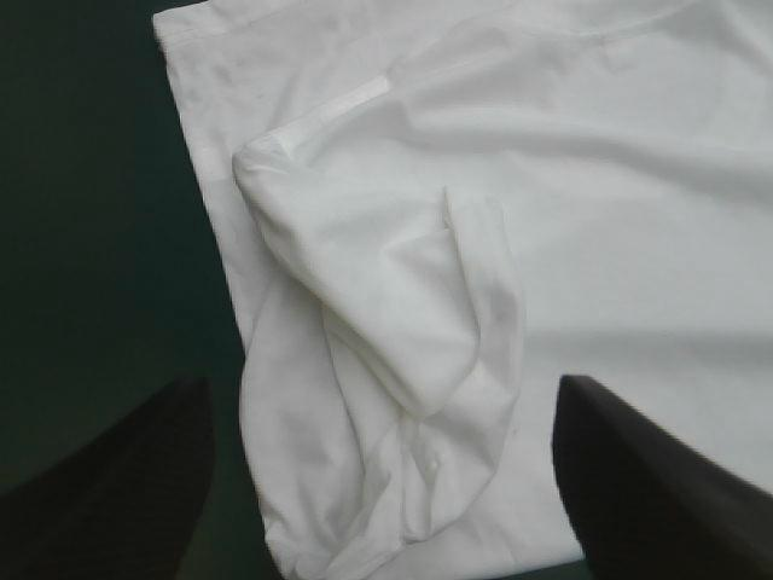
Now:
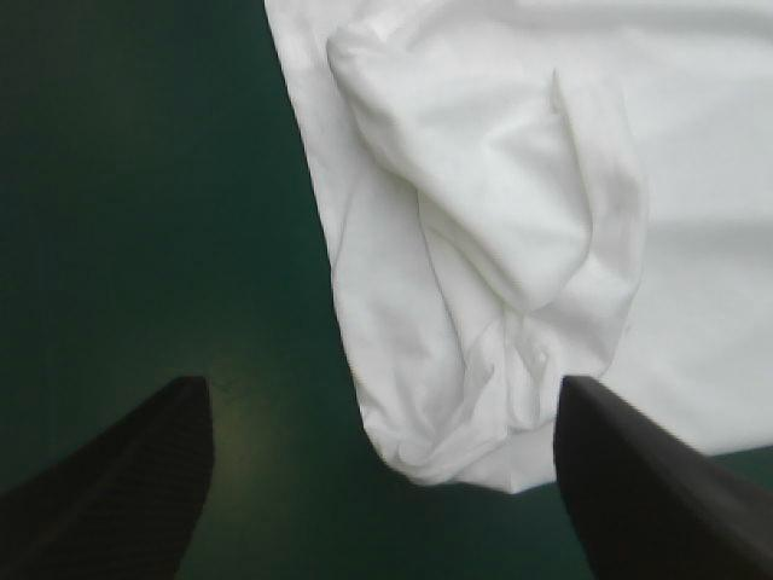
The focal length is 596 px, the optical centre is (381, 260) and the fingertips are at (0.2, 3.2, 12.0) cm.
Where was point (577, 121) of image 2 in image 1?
[463, 237]
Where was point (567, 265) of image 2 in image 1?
[457, 371]
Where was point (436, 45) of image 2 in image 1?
[337, 161]
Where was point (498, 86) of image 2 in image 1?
[392, 201]
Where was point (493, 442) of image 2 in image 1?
[388, 553]
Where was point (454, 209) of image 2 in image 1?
[352, 318]
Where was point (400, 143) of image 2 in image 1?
[301, 254]
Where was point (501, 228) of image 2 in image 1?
[396, 336]
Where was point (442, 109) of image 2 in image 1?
[341, 223]
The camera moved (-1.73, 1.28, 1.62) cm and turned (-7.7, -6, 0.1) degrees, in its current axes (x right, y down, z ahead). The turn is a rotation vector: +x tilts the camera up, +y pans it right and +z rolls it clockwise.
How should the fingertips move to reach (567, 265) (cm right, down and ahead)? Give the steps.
Match in image 1: (457, 371)
Lens distortion: small
Without the rotation = (457, 371) rotated by (7.7, 6, -0.1) degrees = (520, 291)
Disparity in x = 520 - 567 = -47 px
Pixels from centre = 520 - 381 = 139 px
Depth = (focal length * move right - pixels from centre * move ahead) / disparity = (596 * (-1.73) - 139 * 1.62) / (-47) = (-1031.08 - 225.18) / (-47) = -1256.26 / (-47) = 26.7 cm
Right of the camera = (x - centre x) * depth / focal length = (567 - 381) * 26.7 / 596 = 8.3 cm
Down from the camera = (y - centre y) * depth / focal length = (265 - 260) * 26.7 / 596 = 0.2 cm
Offset = (right, down, depth) - fingertips = (8.3, 0.2, 26.7) - (0.2, 3.2, 12.0) = (8.1, -3.0, 14.7) cm
Between the fingers? no
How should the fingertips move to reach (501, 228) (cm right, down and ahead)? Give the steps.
Match in image 1: (396, 336)
Lens distortion: small
Without the rotation = (396, 336) rotated by (7.7, 6, -0.1) degrees = (459, 256)
Disparity in x = 459 - 501 = -42 px
Pixels from centre = 459 - 381 = 78 px
Depth = (focal length * move right - pixels from centre * move ahead) / disparity = (596 * (-1.73) - 78 * 1.62) / (-42) = (-1031.08 - 126.36) / (-42) = -1157.44 / (-42) = 27.6 cm
Right of the camera = (x - centre x) * depth / focal length = (501 - 381) * 27.6 / 596 = 5.6 cm
Down from the camera = (y - centre y) * depth / focal length = (228 - 260) * 27.6 / 596 = -1.5 cm
Offset = (right, down, depth) - fingertips = (5.6, -1.5, 27.6) - (0.2, 3.2, 12.0) = (5.4, -4.7, 15.6) cm
Between the fingers? no
